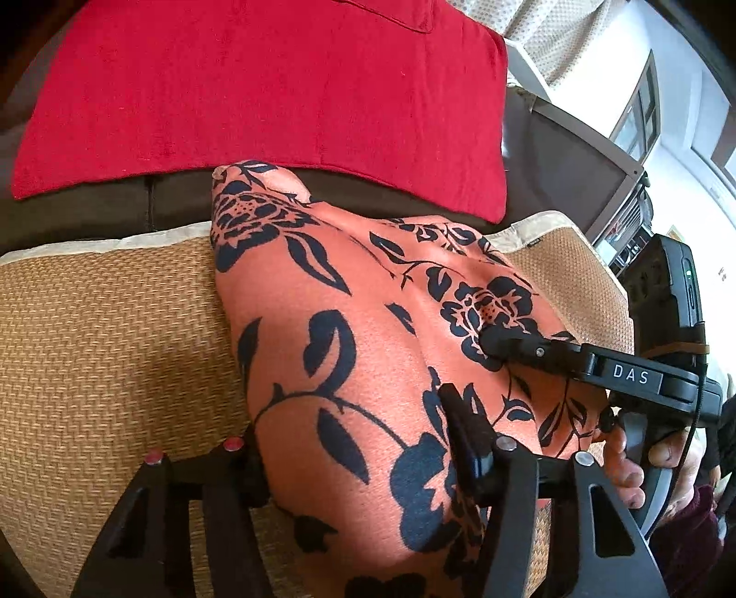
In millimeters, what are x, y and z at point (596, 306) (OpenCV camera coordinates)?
(493, -22, 462)

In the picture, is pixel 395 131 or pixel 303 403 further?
pixel 395 131

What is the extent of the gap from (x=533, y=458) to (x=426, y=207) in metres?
0.414

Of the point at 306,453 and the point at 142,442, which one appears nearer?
the point at 306,453

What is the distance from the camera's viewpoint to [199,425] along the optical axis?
13.8 centimetres

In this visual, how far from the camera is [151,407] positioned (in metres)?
0.132

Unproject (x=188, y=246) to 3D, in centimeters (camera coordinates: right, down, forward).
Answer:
(-16.8, -6.6, 22.6)

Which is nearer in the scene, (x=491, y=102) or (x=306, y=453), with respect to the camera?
(x=306, y=453)

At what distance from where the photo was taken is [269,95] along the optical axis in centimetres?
24.7

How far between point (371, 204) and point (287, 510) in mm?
373

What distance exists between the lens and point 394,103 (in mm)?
325

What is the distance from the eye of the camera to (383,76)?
30.1 cm

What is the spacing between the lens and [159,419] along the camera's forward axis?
130 millimetres

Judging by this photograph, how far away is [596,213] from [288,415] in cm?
93.0

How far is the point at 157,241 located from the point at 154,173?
83 mm

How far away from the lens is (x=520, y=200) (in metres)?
0.592

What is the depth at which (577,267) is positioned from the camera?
50.0 centimetres

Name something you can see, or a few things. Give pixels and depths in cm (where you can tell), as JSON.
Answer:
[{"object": "woven tan mat", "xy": [101, 331]}, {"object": "red cloth", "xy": [276, 92], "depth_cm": 25.0}]
